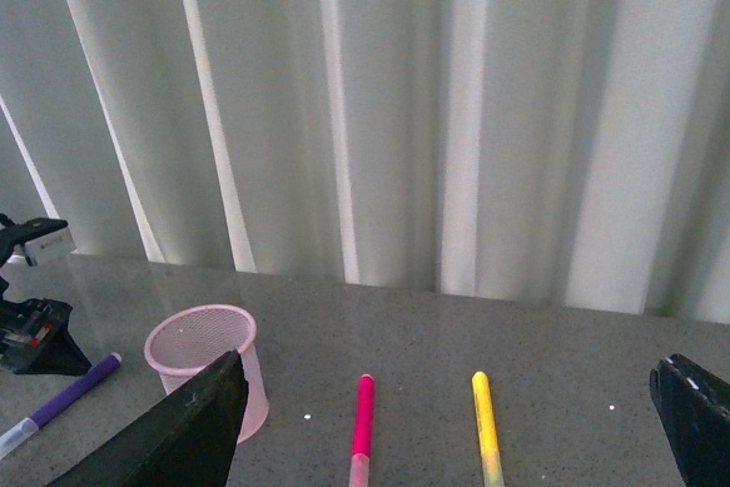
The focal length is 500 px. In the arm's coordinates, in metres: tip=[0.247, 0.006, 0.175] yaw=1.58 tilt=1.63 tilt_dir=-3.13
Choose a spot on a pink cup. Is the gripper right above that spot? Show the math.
Pink cup: at (200, 346)
Spot straight below the gripper: below the image
Offset right in the image: about -0.195 m
Offset up in the image: about 0.285 m
Image right, in the arm's axes = (cos(yaw), sin(yaw)) = (cos(1.58), sin(1.58)) = (-0.009, 1.000)
Image up, in the arm's axes = (-sin(yaw), cos(yaw)) = (-1.000, -0.009)
Move = offset right * image right + offset up * image up = -0.195 * (-0.009, 1.000) + 0.285 * (-1.000, -0.009) = (-0.283, -0.198) m
Target = tip + move = (0.247, 0.006) + (-0.283, -0.198) = (-0.036, -0.192) m
Length of the move = sqrt((-0.283)^2 + (-0.198)^2) = 0.345 m
Lined up (within 0.02 m)? 0.345 >= 0.02, so no
